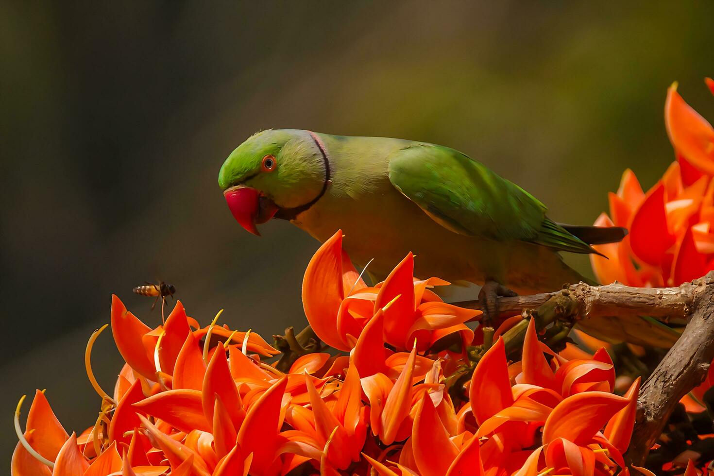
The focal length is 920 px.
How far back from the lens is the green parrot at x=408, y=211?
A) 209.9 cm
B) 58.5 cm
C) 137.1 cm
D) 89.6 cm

B

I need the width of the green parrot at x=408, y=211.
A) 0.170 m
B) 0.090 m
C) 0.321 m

B

